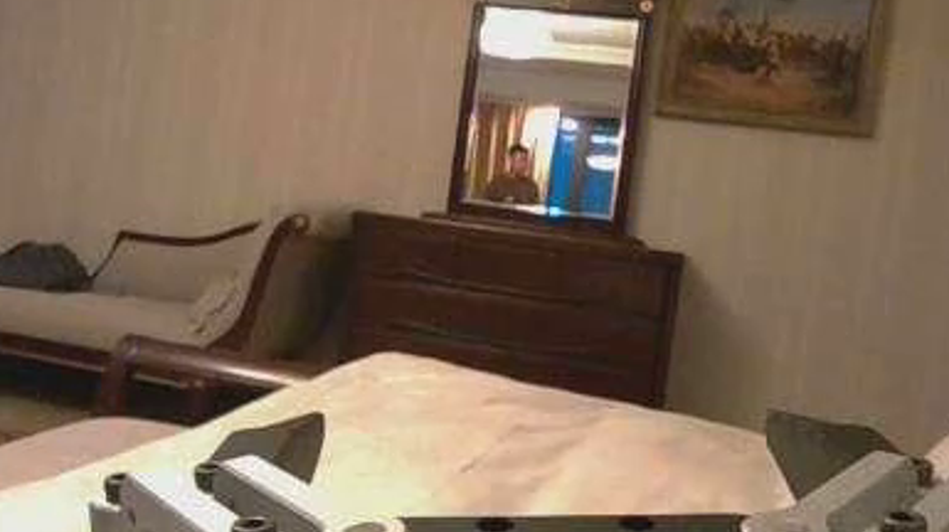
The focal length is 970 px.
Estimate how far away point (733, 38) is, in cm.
355.3
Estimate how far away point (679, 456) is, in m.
1.363
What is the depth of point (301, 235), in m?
3.152
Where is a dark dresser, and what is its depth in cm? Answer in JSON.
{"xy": [553, 309], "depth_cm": 319.8}
